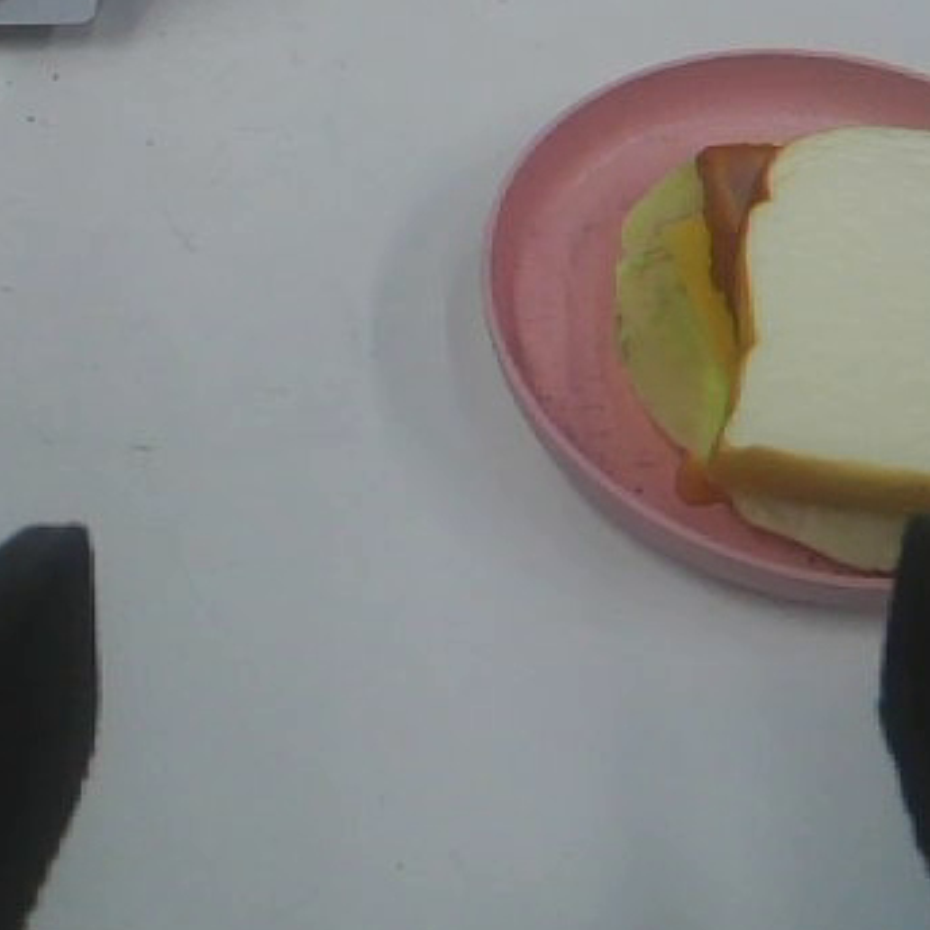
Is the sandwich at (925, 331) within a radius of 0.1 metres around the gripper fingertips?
no
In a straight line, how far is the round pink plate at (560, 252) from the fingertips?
33.1 centimetres
